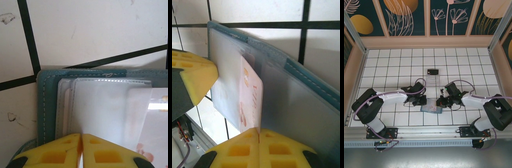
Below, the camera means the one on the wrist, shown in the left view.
Seen from the camera, the floppy card holder seen at (47, 103) lies at a depth of 8 centimetres.
In the left-right direction, the floppy card holder seen at (47, 103) is displaced from the claw by 2 centimetres to the left.
